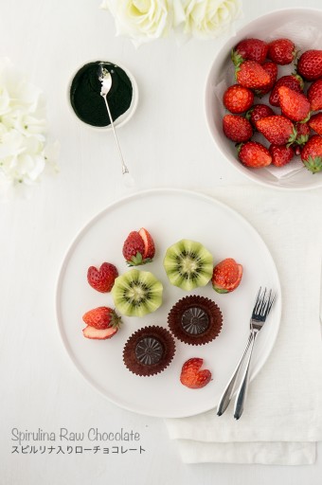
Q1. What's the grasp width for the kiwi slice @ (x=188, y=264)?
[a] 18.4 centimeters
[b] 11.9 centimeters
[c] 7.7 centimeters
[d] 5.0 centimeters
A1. [d] 5.0 centimeters

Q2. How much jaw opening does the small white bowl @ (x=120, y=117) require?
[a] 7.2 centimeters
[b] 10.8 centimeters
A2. [a] 7.2 centimeters

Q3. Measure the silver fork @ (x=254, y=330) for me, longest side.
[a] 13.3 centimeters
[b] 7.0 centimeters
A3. [a] 13.3 centimeters

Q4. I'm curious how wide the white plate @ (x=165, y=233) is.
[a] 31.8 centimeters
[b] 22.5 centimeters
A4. [b] 22.5 centimeters

